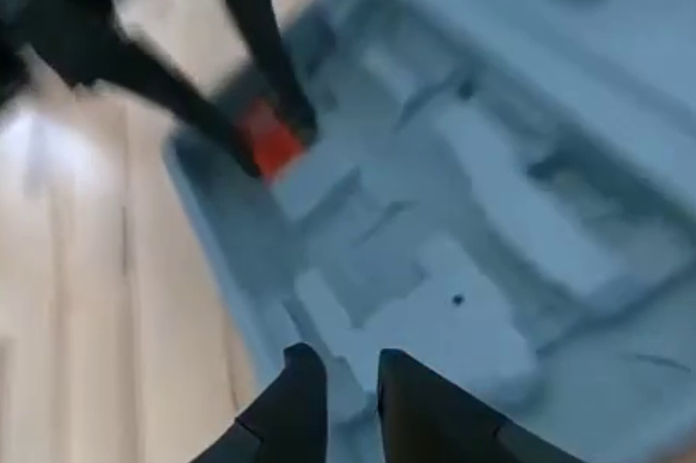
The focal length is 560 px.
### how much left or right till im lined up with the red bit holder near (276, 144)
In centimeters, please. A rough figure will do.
About 2 cm left, I think.

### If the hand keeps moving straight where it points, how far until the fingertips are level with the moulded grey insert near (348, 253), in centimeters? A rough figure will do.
8 cm from the fingertips.

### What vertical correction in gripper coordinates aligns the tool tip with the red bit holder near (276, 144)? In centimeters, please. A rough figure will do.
Shift 3 cm up.

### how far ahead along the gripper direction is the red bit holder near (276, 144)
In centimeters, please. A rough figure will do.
Approximately 13 cm.

